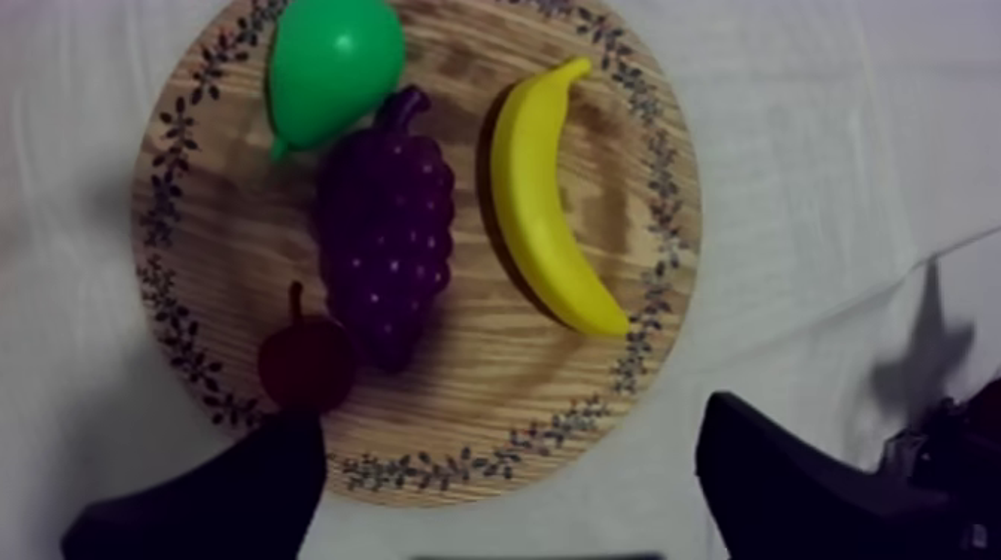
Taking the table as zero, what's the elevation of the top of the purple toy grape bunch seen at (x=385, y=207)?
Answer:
Its top is 2.1 inches up.
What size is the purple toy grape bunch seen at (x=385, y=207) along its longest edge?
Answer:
Maybe 5.2 inches.
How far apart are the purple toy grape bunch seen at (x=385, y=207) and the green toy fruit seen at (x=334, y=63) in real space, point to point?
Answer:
I get 2.7 inches.
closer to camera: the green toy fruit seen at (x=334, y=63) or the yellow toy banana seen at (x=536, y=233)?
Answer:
The green toy fruit, by the look of it.
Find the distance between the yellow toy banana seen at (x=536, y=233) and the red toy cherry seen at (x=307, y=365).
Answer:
roughly 5.0 inches
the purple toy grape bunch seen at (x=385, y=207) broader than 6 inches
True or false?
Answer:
False.
